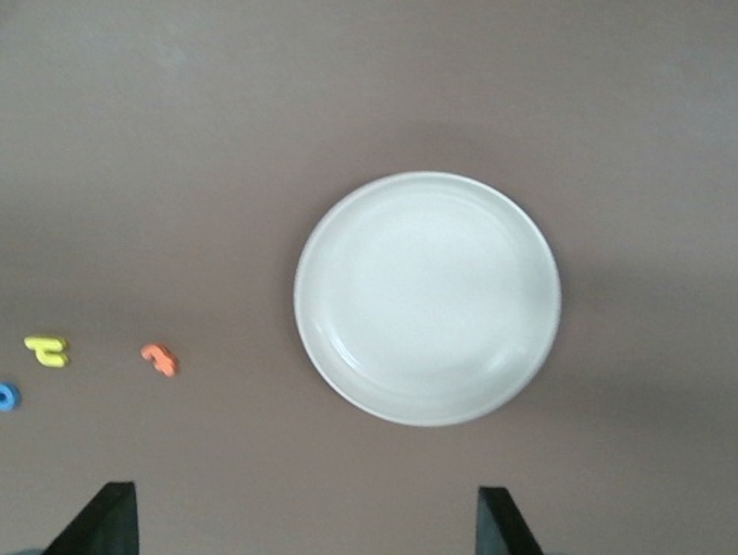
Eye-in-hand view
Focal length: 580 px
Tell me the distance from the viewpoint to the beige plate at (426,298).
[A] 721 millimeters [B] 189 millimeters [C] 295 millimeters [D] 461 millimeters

[D] 461 millimeters

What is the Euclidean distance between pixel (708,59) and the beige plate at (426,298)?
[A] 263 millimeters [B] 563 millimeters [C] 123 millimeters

[A] 263 millimeters

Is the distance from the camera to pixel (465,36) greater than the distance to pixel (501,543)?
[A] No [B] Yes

[B] Yes

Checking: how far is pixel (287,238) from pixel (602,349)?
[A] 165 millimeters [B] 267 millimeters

[B] 267 millimeters

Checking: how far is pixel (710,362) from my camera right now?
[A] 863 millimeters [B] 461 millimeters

[B] 461 millimeters

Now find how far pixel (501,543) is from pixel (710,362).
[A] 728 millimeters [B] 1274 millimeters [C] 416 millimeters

[C] 416 millimeters

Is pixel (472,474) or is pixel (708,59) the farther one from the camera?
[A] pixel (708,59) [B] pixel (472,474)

[B] pixel (472,474)

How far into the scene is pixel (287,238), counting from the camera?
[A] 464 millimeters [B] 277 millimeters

[A] 464 millimeters

